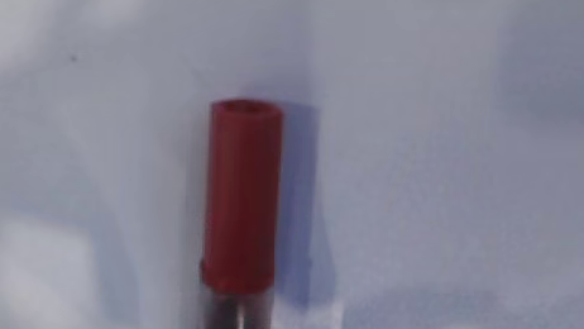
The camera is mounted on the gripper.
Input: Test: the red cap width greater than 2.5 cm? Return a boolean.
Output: False
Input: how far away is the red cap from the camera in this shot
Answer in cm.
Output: 10.2 cm.
